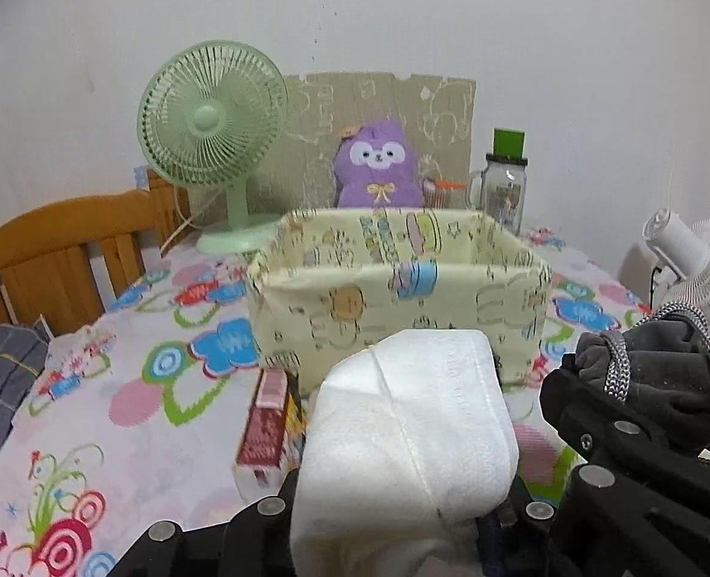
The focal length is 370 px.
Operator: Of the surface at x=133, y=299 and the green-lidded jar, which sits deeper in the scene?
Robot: the green-lidded jar
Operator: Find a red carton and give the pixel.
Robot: x=263, y=434
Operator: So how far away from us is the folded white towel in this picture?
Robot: 7 centimeters
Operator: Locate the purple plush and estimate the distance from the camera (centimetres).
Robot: x=378, y=164, 58 centimeters
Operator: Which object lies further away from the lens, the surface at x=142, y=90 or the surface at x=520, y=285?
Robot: the surface at x=142, y=90
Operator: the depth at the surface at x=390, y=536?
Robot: 6 centimeters
